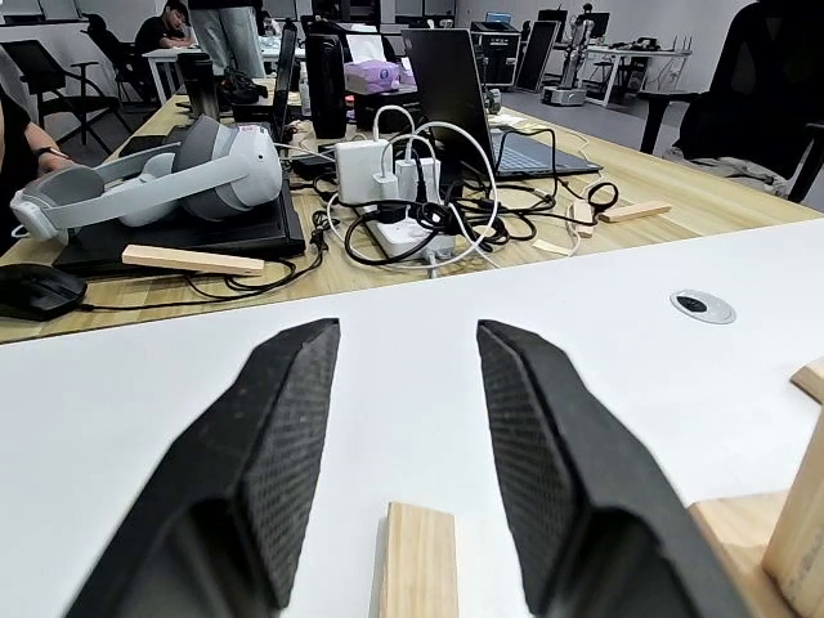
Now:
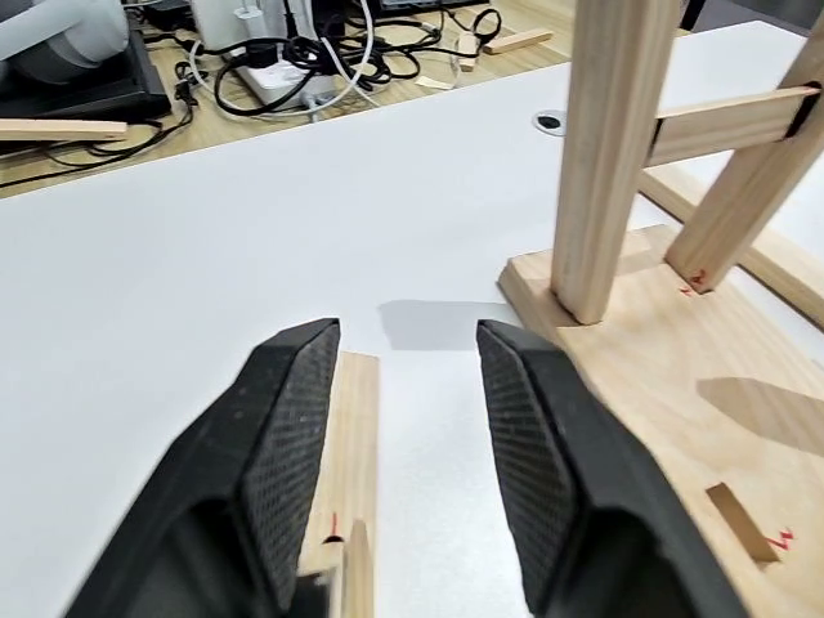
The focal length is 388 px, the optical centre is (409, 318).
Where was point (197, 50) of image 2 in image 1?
[333, 201]
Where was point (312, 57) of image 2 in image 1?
[436, 218]
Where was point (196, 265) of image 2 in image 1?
hidden
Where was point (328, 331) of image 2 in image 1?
on the gripper
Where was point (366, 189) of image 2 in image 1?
hidden
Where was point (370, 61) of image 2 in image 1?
[492, 225]
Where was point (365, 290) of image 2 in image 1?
[484, 497]
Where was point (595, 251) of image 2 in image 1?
out of view
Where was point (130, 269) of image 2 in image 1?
hidden
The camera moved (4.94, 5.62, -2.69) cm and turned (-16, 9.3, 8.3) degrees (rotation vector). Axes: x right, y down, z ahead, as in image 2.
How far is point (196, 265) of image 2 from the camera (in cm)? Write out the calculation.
In image 1: hidden, so can't triangulate
Depth ≈ 30.8 cm
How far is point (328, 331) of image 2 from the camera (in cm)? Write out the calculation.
In image 1: it moves with the camera, so can't triangulate
Depth ≈ 9.1 cm
